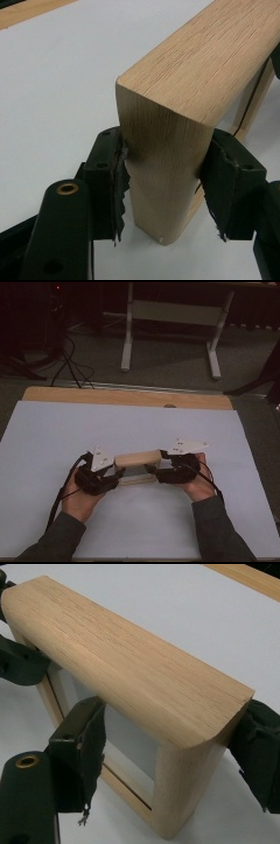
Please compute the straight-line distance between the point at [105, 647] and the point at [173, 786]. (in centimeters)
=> 5.2 cm
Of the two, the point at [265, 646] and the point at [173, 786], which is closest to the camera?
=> the point at [173, 786]
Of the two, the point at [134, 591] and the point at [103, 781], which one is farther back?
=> the point at [134, 591]
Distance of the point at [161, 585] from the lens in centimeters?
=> 36.7 cm
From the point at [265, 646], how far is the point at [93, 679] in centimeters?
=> 25.3 cm
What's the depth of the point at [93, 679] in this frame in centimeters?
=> 8.2 cm
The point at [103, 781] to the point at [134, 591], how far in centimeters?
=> 27.7 cm
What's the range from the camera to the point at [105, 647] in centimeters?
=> 8.7 cm
